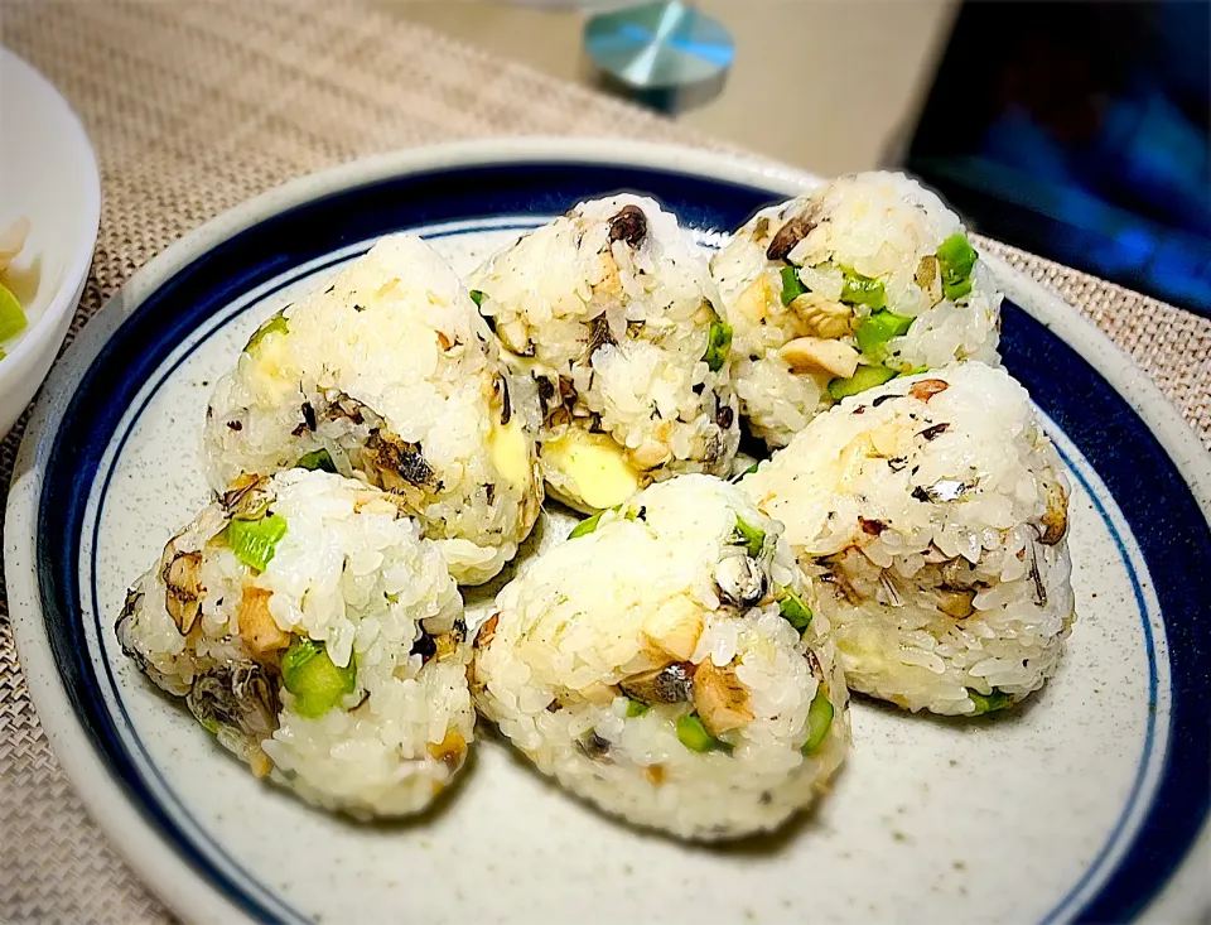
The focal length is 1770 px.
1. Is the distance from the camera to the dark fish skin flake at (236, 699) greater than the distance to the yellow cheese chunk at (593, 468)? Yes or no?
no
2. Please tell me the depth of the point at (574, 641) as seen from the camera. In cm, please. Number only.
30.4
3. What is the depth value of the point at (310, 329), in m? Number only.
0.335
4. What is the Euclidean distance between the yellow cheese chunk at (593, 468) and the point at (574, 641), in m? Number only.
0.058
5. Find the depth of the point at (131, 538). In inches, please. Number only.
13.7
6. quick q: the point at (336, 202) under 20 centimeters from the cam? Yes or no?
no
